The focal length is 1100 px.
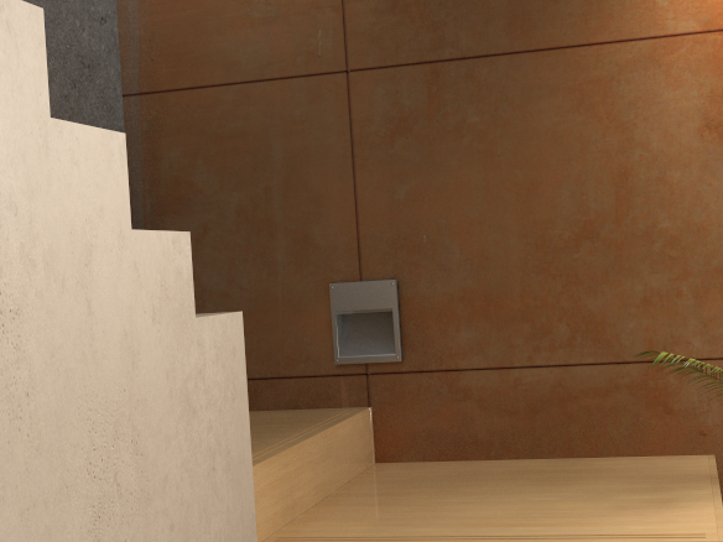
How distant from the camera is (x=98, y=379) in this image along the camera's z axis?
193 cm

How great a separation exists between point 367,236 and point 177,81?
0.84 metres

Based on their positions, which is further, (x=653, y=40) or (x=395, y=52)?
(x=395, y=52)

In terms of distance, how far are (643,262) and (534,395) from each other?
0.53m

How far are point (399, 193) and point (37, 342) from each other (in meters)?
1.86

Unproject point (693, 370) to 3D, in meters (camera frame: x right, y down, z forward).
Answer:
(0.89, 0.27, 2.91)

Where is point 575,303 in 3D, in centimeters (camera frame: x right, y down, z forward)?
(65, 10, 333)

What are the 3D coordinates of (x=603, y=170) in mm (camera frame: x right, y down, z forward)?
(735, -306, 3294)

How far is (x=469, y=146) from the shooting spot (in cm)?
341

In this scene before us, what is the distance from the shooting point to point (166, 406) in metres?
2.17

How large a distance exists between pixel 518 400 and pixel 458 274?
433 mm

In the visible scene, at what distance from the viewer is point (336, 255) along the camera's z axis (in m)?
3.54

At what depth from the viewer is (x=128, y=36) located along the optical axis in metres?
3.73

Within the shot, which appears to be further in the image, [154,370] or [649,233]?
[649,233]

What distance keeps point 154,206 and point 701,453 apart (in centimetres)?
193

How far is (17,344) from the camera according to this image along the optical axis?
1712 mm

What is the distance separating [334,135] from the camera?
3.53 meters

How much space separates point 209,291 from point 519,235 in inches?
41.2

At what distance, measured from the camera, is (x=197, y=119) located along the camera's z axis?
3.67 meters

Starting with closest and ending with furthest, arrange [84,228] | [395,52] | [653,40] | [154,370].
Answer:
[84,228]
[154,370]
[653,40]
[395,52]

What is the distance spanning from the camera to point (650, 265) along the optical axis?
3.26 meters

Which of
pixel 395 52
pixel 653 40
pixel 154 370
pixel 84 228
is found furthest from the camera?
pixel 395 52
